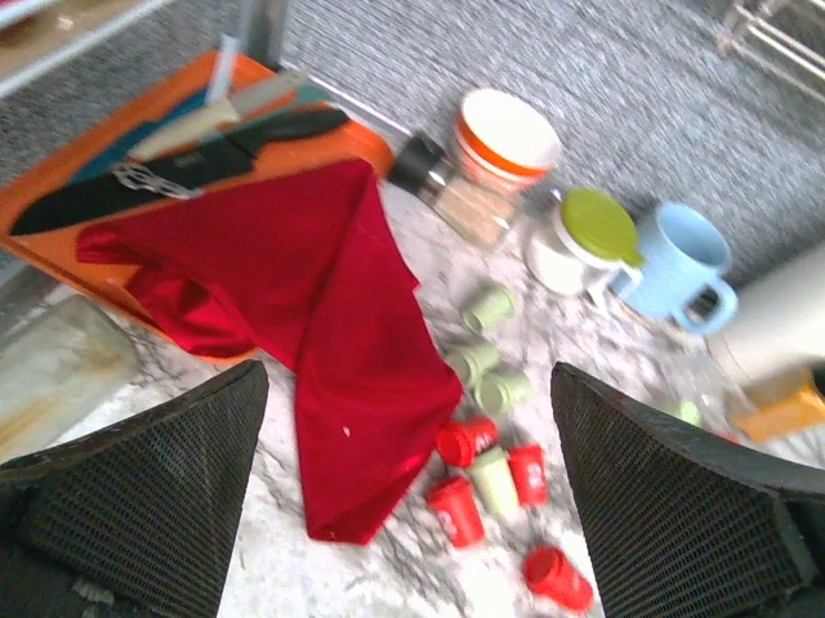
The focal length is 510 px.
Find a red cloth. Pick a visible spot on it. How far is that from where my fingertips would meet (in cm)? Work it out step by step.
Where the fingertips would meet: pixel (390, 371), depth ≈ 15.0 cm
Red cloth: pixel (288, 267), depth ≈ 39.3 cm
Ahead = object depth − fingertip depth = 39.3 − 15.0 = 24.3 cm
Right of the fingertips ≈ -9.0 cm
Down from the fingertips ≈ -5.2 cm
Distance = √(ahead² + right² + down²) = √(24.3² + (-9.0)² + (-5.2)²) = 26.4 cm
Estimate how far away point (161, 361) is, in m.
0.353
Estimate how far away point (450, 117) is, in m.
0.586
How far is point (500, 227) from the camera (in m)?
0.485
